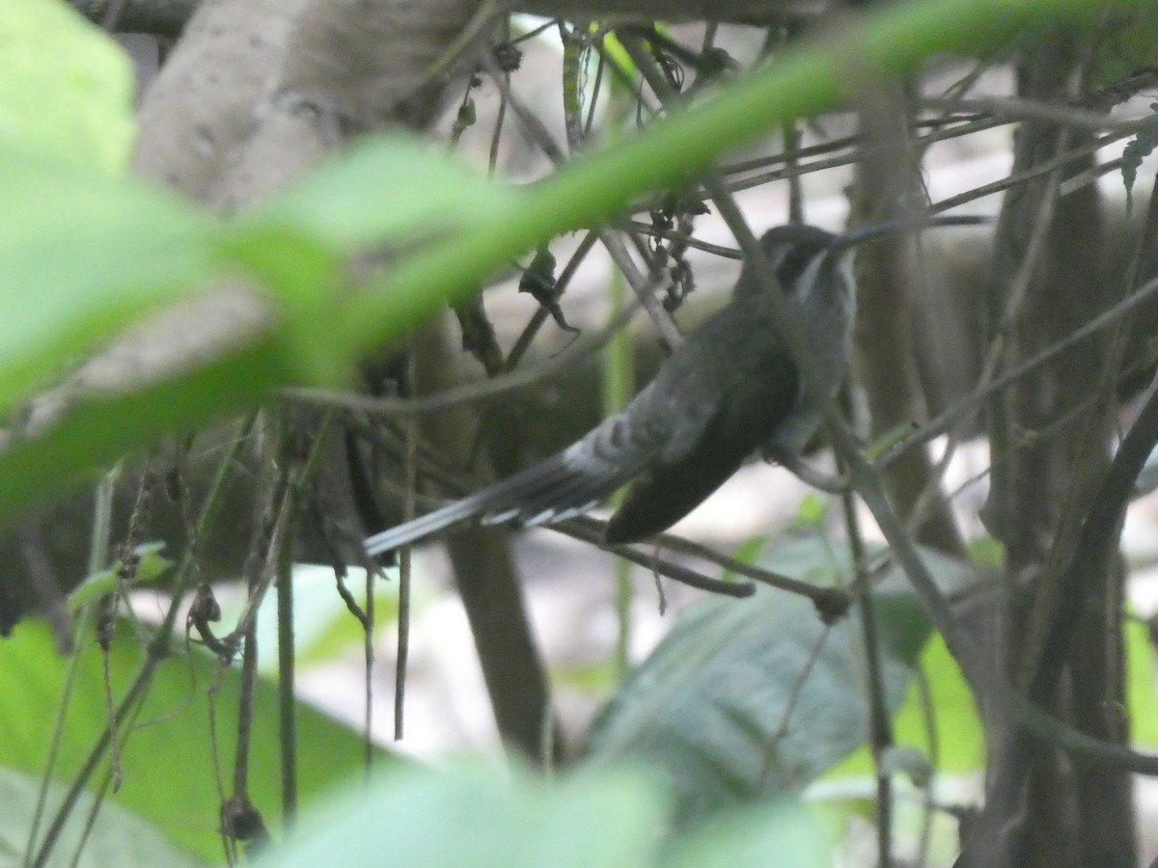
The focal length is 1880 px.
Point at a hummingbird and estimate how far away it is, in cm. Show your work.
Pixel: (695, 401)
Edges: (371, 550), (973, 216)
Apparent size = sqrt((973 - 371)^2 + (550 - 216)^2) = 688 px
Physical size ≈ 16.4 cm
Distance from the camera = focal length * physical size / apparent size = 1880 * 16.4 / 688 = 44.8 cm
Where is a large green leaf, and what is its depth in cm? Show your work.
Pixel: (760, 685)
Edges: (597, 762), (969, 571)
Apparent size = sqrt((969 - 597)^2 + (762 - 571)^2) = 418 px
Physical size ≈ 8.8 cm
Distance from the camera = focal length * physical size / apparent size = 1880 * 8.8 / 418 = 39.6 cm
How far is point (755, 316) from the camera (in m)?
0.466
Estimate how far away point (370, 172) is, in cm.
18.5
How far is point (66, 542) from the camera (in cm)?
44.6
